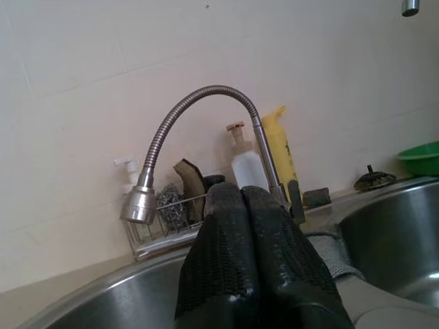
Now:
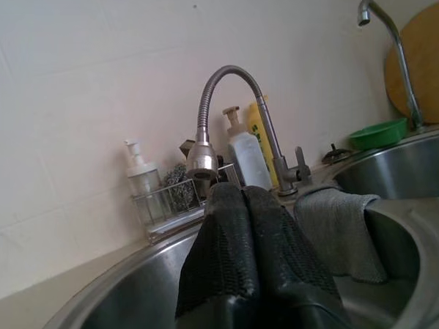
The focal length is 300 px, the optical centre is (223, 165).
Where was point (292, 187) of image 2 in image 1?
hidden
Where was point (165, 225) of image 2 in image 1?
[152, 245]
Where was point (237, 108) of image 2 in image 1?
[240, 125]
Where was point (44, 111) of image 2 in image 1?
[57, 128]
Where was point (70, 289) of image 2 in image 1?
[54, 296]
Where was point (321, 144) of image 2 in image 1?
[358, 163]
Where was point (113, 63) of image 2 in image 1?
[119, 79]
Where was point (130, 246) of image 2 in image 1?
[124, 258]
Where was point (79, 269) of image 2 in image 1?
[79, 273]
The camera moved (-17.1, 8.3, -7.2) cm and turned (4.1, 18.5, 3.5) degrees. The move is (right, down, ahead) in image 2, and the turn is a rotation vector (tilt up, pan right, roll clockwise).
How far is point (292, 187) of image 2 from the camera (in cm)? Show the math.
Same point in image 1: hidden, so can't triangulate
Depth by eye ≈ 55.0 cm
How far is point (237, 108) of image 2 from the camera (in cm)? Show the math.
Same point in image 1: (240, 125)
Lens distortion: small
Corrected for the turn = (240, 125) rotated by (-4.1, -18.5, -3.5) degrees = (139, 148)
Shift in x = 139 - 237 = -98 px
Pixels from centre = 139 - 223 = -84 px
Depth = (focal length × move right - pixels from centre × move ahead) / shift = (300 × (-17.1) - (-84) × (-7.2)) / (-98) = (-5130 - 604.8) / (-98) = -5734.8 / (-98) = 58.5 cm
